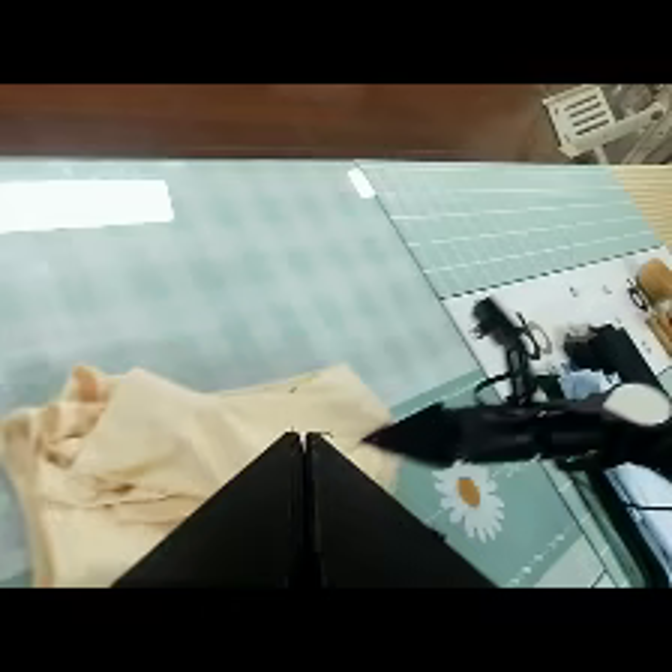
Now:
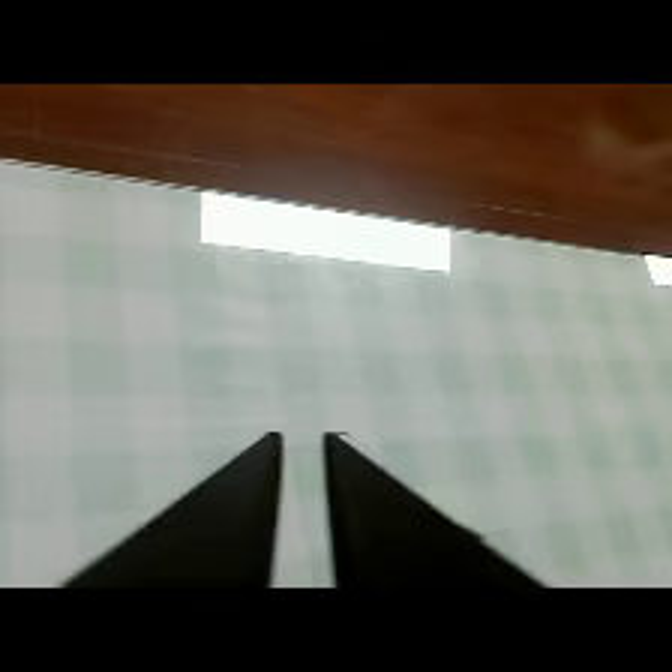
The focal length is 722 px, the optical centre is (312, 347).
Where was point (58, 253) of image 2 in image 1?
out of view
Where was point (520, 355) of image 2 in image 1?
[145, 266]
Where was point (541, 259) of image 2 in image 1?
[157, 176]
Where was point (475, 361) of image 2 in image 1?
[97, 280]
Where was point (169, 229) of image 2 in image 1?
out of view
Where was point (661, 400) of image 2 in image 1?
[293, 283]
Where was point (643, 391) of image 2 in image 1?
[275, 278]
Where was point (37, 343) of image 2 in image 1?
out of view
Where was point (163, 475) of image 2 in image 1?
out of view
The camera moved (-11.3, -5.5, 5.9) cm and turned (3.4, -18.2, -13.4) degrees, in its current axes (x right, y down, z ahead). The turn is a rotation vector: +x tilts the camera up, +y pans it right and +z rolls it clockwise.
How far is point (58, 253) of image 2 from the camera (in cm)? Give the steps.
Match in image 1: out of view, so can't triangulate
Depth by eye ≈ 49.7 cm
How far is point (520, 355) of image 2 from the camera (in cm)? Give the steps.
Match in image 1: (145, 266)
Lens distortion: small
Without the rotation = (145, 266) rotated by (-3.4, 18.2, 13.4) degrees = (393, 301)
Shift in x = 393 − 520 = -127 px
Pixels from centre = 393 − 312 = 81 px
Depth = (focal length × move right − pixels from centre × move ahead) / shift = (722 × (-11.3) − 81 × 5.9) / (-127) = (-8158.6 − 477.9) / (-127) = -8636.5 / (-127) = 68.0 cm
